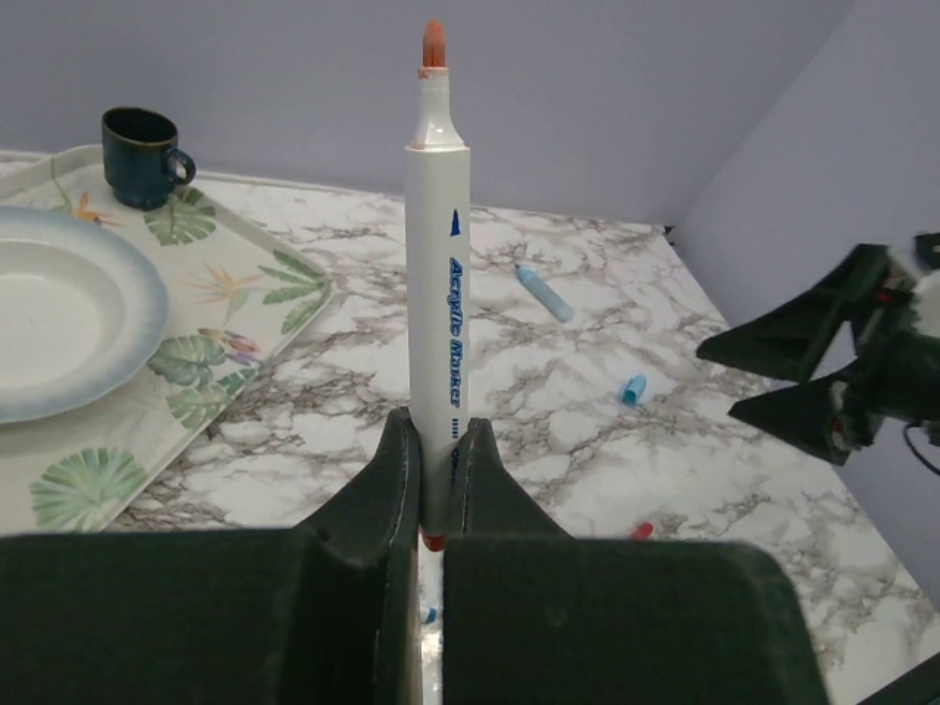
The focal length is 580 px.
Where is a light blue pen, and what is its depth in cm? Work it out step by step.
Position in the image: (544, 293)
Edges: (515, 265), (569, 319)
Apparent span = √((569 - 515)² + (319 - 265)²) = 76 px
Physical span ≈ 10.1 cm
Depth = focal length × physical span / apparent span = 580 × 10.1 / 76 = 77.1 cm
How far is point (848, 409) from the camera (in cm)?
36.0
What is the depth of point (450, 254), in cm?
10.9
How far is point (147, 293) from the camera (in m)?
0.477
